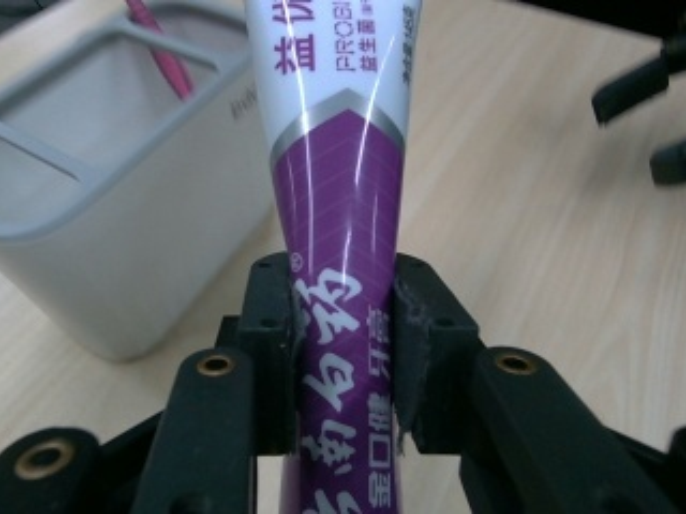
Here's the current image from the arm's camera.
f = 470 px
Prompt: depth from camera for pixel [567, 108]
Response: About 377 millimeters.

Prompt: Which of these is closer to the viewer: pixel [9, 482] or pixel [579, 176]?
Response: Pixel [9, 482], it seems.

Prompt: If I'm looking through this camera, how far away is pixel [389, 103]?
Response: Its depth is about 82 millimeters.

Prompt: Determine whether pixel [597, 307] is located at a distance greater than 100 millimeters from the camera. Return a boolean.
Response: True

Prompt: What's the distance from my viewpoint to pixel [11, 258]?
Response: I'd estimate 148 millimeters.

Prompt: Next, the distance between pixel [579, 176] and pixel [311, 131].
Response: approx 305 millimeters

